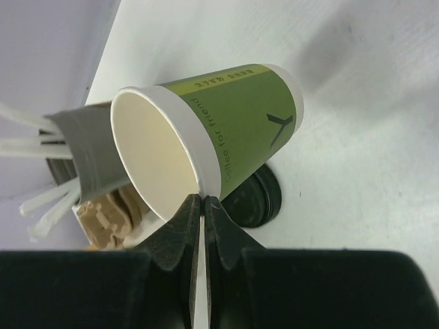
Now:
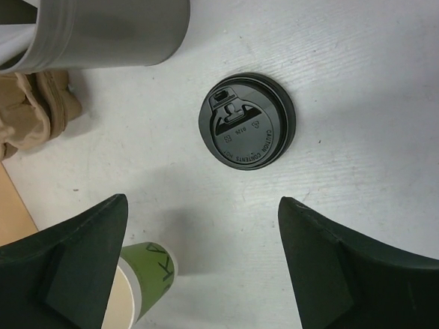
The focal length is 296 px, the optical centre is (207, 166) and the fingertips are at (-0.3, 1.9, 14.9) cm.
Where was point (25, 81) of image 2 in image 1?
[111, 196]
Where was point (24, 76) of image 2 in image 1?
[110, 194]
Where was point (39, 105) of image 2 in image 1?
[120, 209]
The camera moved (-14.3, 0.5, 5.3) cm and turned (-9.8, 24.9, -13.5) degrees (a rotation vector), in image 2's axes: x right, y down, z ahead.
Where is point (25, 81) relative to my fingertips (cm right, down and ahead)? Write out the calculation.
Match in image 1: (111, 196)
Lens distortion: small
Corrected for the turn = (111, 196) rotated by (9.8, -24.9, 13.5) degrees = (-67, 97)
Disparity in x = -67 - 25 = -92 px
Pixels from centre = -67 - 207 = -274 px
Depth = (focal length * move right - pixels from centre * move ahead) / disparity = (296 * (-14.3) - (-274) * 5.3) / (-92) = (-4232.8 - (-1452.2)) / (-92) = -2780.6 / (-92) = 30.2 cm
Right of the camera: about -18.8 cm
Down from the camera: about -8.8 cm
From the fingertips = (right, down, depth) - fingertips = (-18.8, -8.8, 30.2) - (-0.3, 1.9, 14.9) = (-18.5, -10.7, 15.3) cm
Between the fingers? no
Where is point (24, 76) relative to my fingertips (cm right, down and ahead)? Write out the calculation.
Match in image 1: (110, 194)
Lens distortion: small
Corrected for the turn = (110, 194) rotated by (9.8, -24.9, 13.5) degrees = (-68, 94)
Disparity in x = -68 - 24 = -92 px
Pixels from centre = -68 - 207 = -275 px
Depth = (focal length * move right - pixels from centre * move ahead) / disparity = (296 * (-14.3) - (-275) * 5.3) / (-92) = (-4232.8 - (-1457.5)) / (-92) = -2775.3 / (-92) = 30.2 cm
Right of the camera: about -19.0 cm
Down from the camera: about -9.2 cm
From the fingertips = (right, down, depth) - fingertips = (-19.0, -9.2, 30.2) - (-0.3, 1.9, 14.9) = (-18.7, -11.1, 15.3) cm
Between the fingers? no
